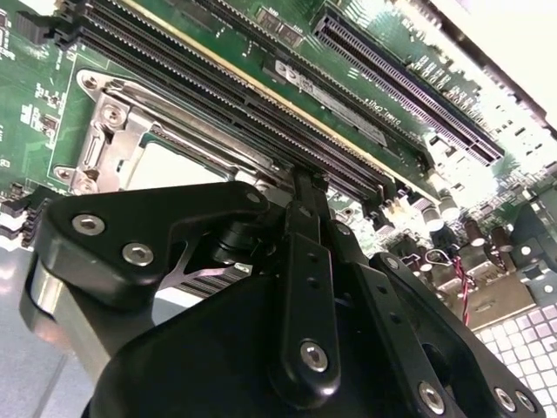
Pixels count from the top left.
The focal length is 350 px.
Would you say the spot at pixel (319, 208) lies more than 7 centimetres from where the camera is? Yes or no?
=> yes
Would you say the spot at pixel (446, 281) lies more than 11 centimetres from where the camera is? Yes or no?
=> yes
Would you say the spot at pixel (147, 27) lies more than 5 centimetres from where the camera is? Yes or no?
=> yes
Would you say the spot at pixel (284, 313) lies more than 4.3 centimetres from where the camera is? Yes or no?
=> yes
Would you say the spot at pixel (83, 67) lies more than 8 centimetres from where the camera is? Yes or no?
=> yes
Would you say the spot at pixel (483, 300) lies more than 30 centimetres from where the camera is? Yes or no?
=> no
